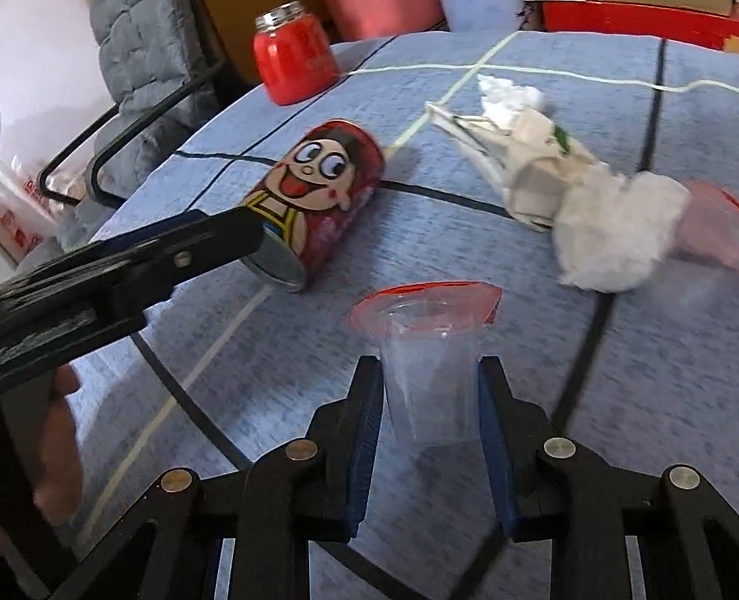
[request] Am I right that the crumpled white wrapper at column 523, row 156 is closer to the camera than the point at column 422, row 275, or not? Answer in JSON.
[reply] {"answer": true}
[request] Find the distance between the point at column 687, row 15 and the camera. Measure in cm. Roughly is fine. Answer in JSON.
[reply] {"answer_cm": 39}
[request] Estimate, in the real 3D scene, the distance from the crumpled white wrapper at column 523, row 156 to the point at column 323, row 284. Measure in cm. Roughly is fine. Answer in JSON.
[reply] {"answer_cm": 11}
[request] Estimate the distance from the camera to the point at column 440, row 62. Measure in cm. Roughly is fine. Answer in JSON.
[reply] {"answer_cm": 34}
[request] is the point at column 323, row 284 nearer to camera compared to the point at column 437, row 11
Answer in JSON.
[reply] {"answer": true}
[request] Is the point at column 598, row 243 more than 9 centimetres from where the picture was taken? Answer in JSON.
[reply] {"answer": true}
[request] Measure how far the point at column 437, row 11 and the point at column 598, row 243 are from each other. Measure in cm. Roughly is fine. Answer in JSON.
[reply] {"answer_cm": 82}
